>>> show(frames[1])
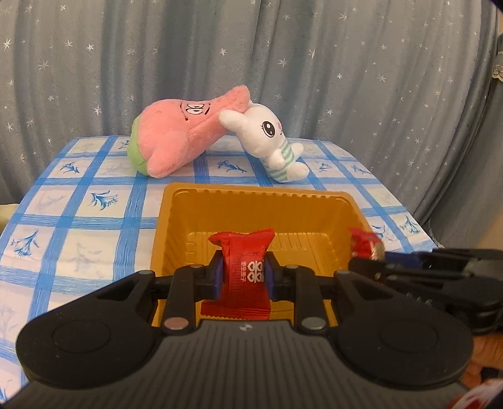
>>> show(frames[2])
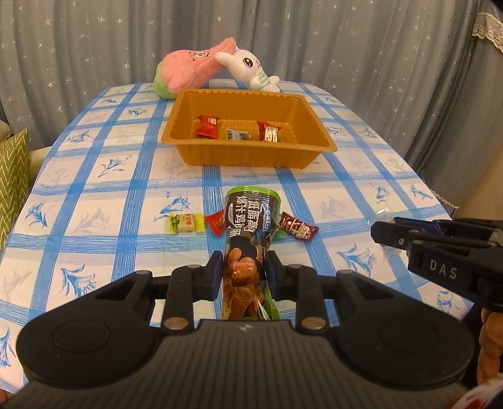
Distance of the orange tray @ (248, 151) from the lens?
Somewhere near 14 inches.
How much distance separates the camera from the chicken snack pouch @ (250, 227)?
The depth is 6 inches.
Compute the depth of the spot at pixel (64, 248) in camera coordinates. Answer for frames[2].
9 inches from the camera.
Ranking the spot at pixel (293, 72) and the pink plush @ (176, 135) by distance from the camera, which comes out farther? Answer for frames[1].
the spot at pixel (293, 72)
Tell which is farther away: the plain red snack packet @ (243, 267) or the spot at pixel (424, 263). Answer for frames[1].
The spot at pixel (424, 263), by depth.
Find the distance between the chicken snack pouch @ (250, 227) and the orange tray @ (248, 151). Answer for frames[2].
approx 8 inches
